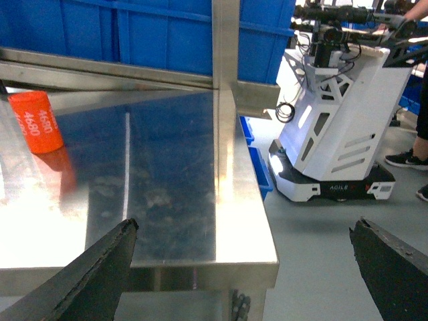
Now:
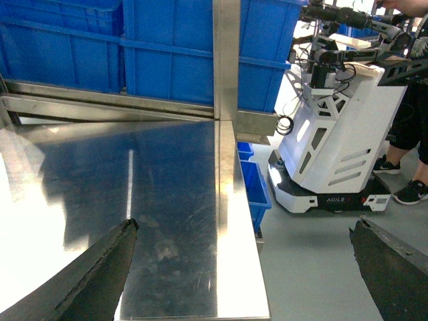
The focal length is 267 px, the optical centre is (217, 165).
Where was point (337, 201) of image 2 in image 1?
[340, 189]
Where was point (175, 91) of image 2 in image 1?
[172, 60]
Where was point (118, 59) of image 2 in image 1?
[112, 27]
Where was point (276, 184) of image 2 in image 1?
[277, 173]
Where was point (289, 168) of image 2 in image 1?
[291, 156]
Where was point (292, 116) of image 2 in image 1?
[293, 103]
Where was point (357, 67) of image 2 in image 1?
[362, 46]
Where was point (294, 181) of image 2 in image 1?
[296, 169]
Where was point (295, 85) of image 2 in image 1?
[296, 71]
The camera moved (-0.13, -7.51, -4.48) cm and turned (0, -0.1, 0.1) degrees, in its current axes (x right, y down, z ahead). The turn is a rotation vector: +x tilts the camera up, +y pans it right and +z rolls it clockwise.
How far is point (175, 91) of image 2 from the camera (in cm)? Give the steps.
Same point in image 1: (172, 60)
Lens distortion: small
With the camera's turn undone = (172, 60) rotated by (0, 0.1, -0.1) degrees = (172, 60)
Parallax in y = 60 - 91 = -31 px
Pixels from centre = 60 - 165 = -105 px
Depth = (focal length · move down - pixels from centre · move ahead) / parallax = (267 · (-7.51) - (-105) · (-4.48)) / (-31) = (-2005.17 - 470.4) / (-31) = -2475.57 / (-31) = 79.9 cm
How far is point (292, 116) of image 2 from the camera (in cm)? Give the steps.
Same point in image 1: (293, 103)
Lens distortion: small
With the camera's turn undone = (293, 103) rotated by (0, 0.1, -0.1) degrees = (293, 103)
Parallax in y = 103 - 116 = -13 px
Pixels from centre = 103 - 165 = -62 px
Depth = (focal length · move down - pixels from centre · move ahead) / parallax = (267 · (-7.51) - (-62) · (-4.48)) / (-13) = (-2005.17 - 277.76) / (-13) = -2282.93 / (-13) = 175.6 cm
